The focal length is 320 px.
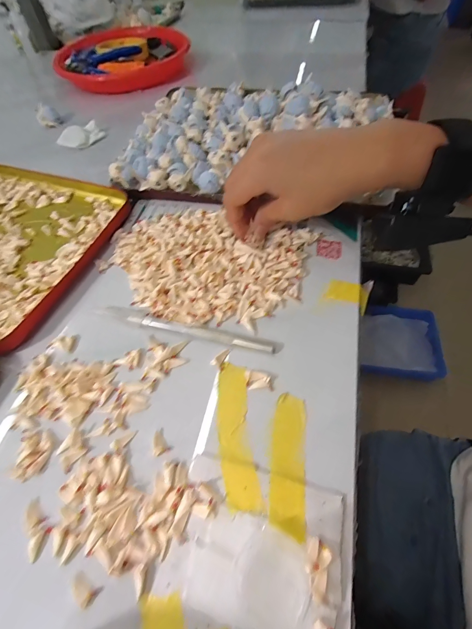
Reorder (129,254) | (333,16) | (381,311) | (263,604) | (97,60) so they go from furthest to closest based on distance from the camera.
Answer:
1. (381,311)
2. (333,16)
3. (97,60)
4. (129,254)
5. (263,604)

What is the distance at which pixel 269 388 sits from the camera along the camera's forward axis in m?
0.219

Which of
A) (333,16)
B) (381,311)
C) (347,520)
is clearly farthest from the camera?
(381,311)

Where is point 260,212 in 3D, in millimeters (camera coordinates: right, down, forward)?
(21, -89, 277)

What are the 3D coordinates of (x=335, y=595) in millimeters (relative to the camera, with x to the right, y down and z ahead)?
(49, 139, 156)

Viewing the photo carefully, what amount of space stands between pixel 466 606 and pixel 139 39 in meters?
0.836

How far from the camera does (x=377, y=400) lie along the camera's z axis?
98.0 cm

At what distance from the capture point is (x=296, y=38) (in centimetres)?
66.6

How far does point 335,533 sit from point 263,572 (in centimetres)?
4.3

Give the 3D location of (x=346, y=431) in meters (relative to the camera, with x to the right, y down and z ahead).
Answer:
(0.071, 0.075, 0.202)

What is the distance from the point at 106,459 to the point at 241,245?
7.66 inches

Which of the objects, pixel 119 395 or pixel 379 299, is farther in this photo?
pixel 379 299

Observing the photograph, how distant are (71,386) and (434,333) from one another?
3.552 ft

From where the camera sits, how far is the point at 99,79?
1.596 ft

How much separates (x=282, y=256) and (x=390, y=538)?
29.3 cm

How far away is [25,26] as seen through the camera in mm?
566

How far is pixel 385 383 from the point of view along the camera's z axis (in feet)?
3.201

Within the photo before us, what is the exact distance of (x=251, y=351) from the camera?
23.4cm

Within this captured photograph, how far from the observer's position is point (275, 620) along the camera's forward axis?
5.95 inches

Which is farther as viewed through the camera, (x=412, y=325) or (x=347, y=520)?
(x=412, y=325)

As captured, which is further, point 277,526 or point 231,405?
point 231,405

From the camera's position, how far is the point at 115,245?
12.08 inches

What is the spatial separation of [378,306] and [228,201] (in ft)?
3.151
